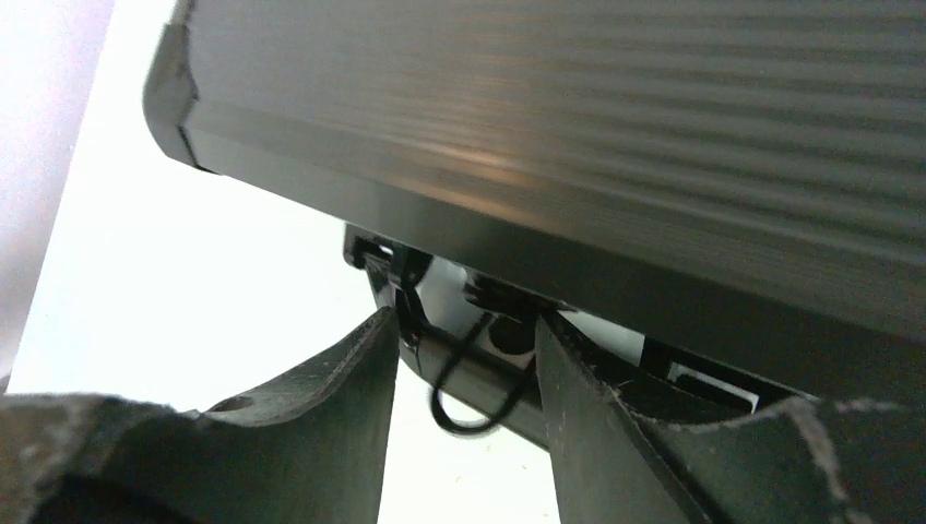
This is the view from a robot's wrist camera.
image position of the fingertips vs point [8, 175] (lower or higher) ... lower
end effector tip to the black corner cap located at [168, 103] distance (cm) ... 14
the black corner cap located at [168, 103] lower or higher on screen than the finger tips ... higher
